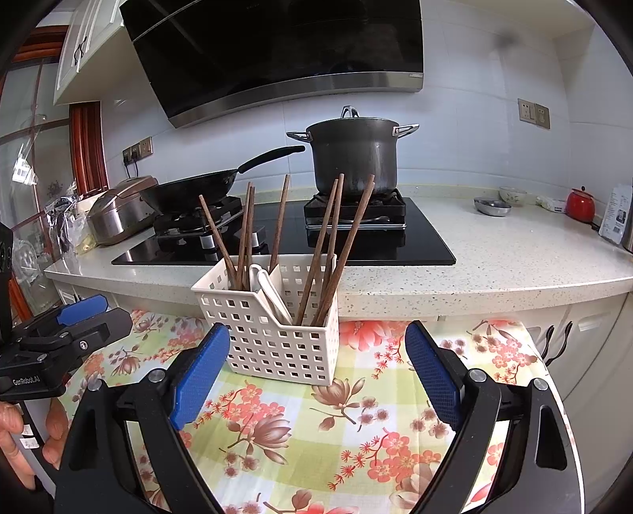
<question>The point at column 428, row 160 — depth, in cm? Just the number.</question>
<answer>72.5</answer>
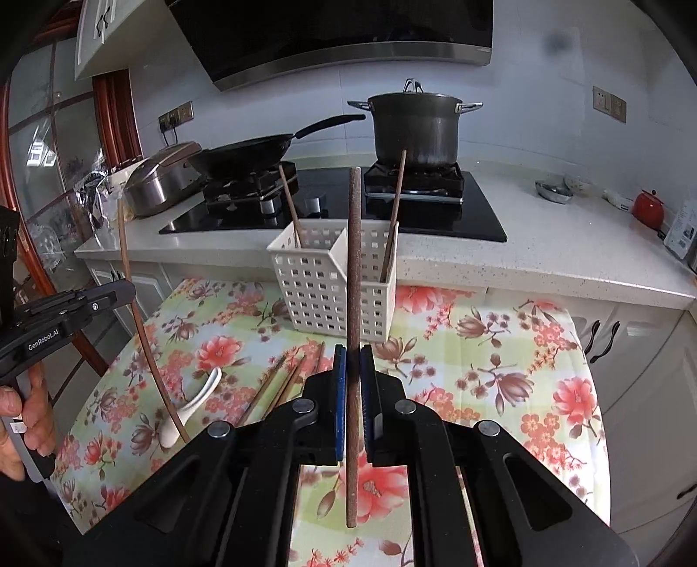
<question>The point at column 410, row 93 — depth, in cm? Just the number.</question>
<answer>38.9</answer>
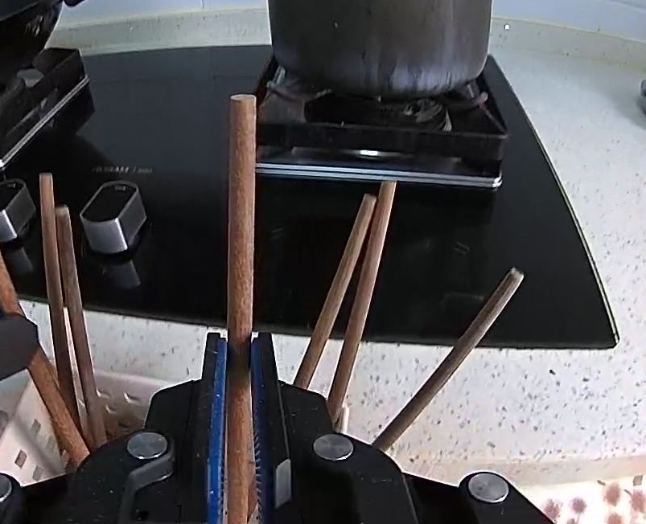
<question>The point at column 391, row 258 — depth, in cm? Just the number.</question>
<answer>33.0</answer>
